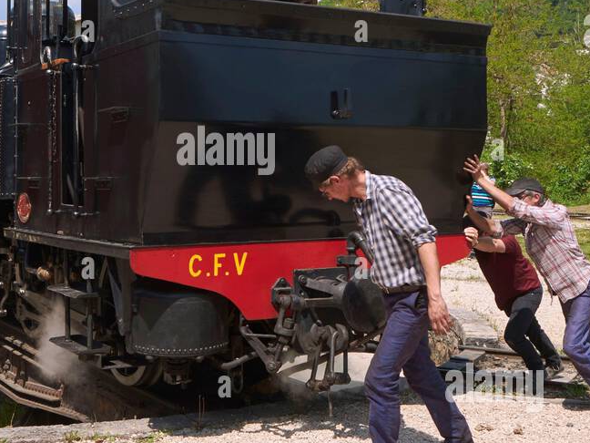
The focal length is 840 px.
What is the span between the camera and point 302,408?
5591 mm

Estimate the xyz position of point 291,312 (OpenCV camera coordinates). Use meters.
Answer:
(-0.02, 0.51, 4.77)

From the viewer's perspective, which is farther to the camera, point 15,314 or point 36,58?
point 15,314

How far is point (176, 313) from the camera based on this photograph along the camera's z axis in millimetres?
4579

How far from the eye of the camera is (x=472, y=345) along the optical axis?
7.68 meters

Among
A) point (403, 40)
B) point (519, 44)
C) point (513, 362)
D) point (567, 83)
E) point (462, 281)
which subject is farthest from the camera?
point (567, 83)

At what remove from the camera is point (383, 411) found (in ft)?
14.0

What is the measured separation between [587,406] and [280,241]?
251cm

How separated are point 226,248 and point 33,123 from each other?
6.54ft

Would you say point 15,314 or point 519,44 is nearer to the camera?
point 15,314

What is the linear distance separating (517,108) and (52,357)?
21.3 meters

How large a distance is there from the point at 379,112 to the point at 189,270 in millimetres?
1520

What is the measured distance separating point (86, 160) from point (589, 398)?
383 cm

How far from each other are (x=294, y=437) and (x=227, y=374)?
2.53 ft

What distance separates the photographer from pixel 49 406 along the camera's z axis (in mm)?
6718

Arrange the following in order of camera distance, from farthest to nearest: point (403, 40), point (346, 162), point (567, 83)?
point (567, 83) → point (403, 40) → point (346, 162)

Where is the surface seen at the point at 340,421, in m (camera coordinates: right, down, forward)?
(0.28, 1.25, 5.38)

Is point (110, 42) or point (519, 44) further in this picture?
point (519, 44)

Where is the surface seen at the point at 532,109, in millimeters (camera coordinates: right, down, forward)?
(7512, -3568, 27453)

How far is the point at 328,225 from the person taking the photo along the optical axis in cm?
513

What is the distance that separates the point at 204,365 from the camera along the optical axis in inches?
229

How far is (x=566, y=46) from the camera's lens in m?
39.1

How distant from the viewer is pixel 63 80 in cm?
529
